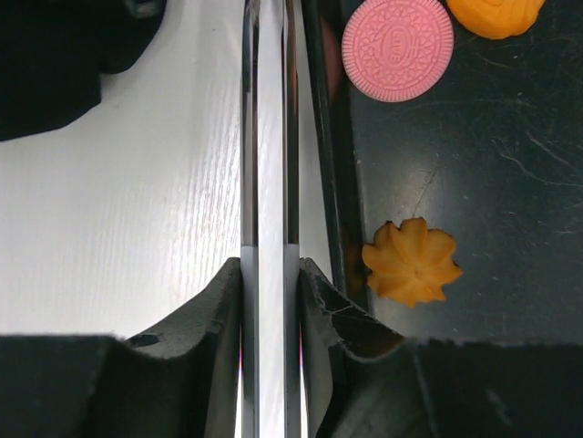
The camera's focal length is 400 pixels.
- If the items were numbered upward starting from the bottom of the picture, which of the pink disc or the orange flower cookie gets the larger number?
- The pink disc
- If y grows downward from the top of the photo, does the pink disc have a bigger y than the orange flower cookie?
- No
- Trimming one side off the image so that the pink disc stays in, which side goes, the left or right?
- Left
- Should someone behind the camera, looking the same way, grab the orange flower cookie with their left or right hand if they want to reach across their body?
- Left
